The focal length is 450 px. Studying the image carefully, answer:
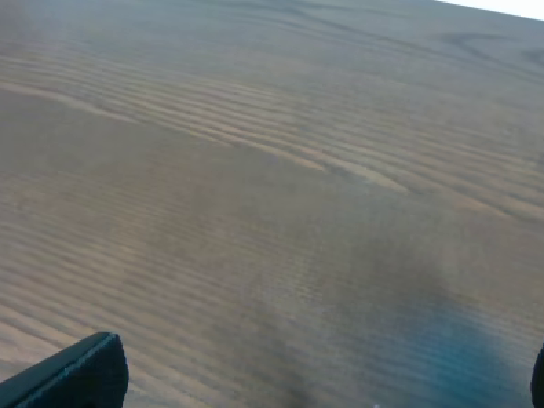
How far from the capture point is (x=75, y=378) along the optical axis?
8.3 centimetres

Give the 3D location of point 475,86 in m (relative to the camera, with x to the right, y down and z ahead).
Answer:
(0.192, -0.111, 0.399)

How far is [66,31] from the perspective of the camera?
0.48 m

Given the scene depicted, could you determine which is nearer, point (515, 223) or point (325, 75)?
point (515, 223)

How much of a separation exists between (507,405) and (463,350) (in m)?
0.03

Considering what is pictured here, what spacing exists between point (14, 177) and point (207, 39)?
0.23 metres

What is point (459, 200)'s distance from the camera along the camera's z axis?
0.30m

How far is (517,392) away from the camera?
212 mm

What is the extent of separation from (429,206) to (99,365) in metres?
0.25

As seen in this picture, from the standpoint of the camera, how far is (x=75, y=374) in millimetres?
83

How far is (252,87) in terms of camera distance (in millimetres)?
402

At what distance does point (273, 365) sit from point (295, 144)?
0.18 m

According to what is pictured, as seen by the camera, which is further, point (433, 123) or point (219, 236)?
point (433, 123)

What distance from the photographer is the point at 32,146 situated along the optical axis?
1.160ft

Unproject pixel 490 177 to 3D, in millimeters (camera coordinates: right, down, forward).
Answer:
(164, -20, 317)

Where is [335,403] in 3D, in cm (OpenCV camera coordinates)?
(3.1, 9.6, 21.5)

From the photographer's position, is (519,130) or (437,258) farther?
(519,130)

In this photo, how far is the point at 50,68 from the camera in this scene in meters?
0.43

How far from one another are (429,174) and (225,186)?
0.15 metres

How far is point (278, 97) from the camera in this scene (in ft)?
1.28

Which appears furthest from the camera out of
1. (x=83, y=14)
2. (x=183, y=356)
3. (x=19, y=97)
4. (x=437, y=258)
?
(x=83, y=14)

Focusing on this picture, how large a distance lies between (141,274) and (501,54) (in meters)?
0.41

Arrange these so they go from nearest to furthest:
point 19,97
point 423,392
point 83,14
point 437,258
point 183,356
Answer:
point 423,392 → point 183,356 → point 437,258 → point 19,97 → point 83,14
